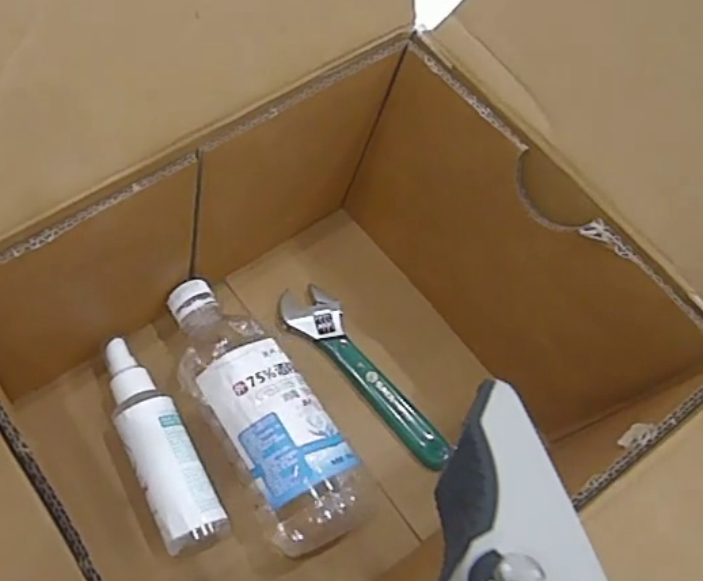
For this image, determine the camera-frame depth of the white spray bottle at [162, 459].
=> around 33 centimeters
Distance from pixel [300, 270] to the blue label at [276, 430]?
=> around 13 centimeters
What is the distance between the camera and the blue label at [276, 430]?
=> around 34 centimeters
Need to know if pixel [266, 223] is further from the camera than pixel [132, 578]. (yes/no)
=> yes
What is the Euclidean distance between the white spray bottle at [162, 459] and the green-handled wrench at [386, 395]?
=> around 14 centimeters
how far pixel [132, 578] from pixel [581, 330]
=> around 27 centimeters
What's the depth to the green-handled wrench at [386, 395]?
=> around 40 centimeters
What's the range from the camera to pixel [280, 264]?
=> around 44 centimeters
